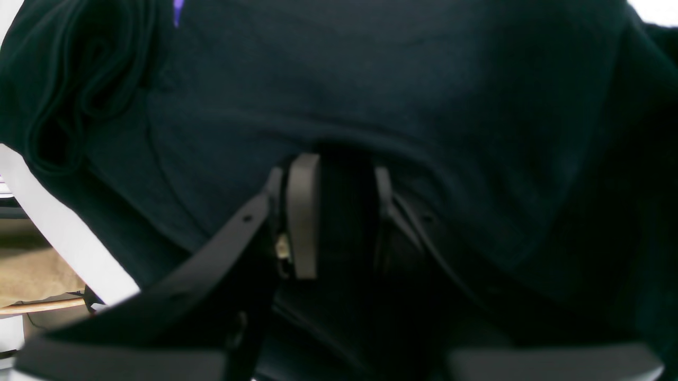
How far away from the viewer does the spot at pixel (24,244) sit in mm?
753 mm
For the log: distance between the spot at pixel (24,244) and the spot at pixel (87,259) in mm?
812 mm
the spot at pixel (89,257) further than 120 mm from cam
Reply YES or NO.
YES
